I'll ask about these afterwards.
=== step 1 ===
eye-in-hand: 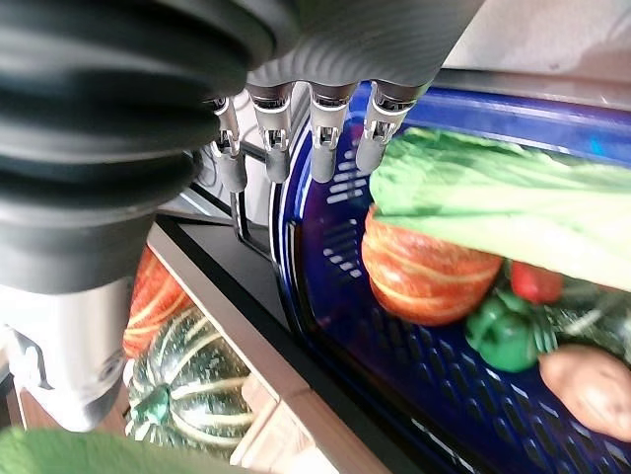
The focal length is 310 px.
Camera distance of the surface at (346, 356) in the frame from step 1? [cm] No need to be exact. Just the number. 38
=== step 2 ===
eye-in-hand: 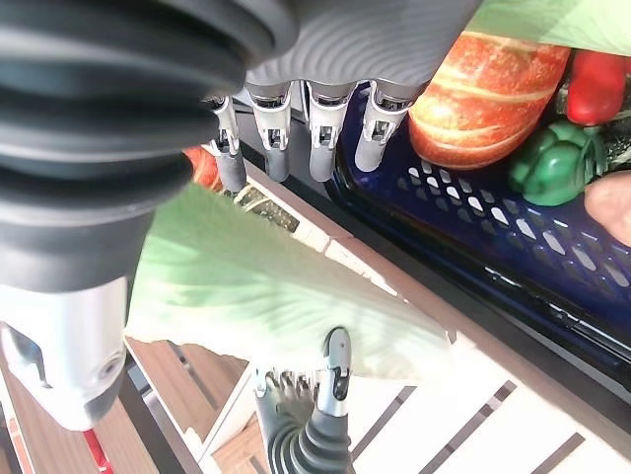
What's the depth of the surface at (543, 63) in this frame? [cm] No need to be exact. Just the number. 26
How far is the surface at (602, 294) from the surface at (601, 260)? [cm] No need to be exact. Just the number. 4
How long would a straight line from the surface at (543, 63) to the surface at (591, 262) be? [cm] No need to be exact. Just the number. 21
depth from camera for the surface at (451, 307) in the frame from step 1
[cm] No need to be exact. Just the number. 32
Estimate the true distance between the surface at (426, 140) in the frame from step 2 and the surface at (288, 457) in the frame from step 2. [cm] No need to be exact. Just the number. 32
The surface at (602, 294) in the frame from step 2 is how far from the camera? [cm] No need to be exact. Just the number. 31
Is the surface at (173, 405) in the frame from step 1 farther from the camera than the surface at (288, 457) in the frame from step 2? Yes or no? Yes
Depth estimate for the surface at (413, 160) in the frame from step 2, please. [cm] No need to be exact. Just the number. 42
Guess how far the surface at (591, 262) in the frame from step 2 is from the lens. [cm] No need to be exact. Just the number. 33
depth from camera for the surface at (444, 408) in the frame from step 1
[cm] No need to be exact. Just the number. 34
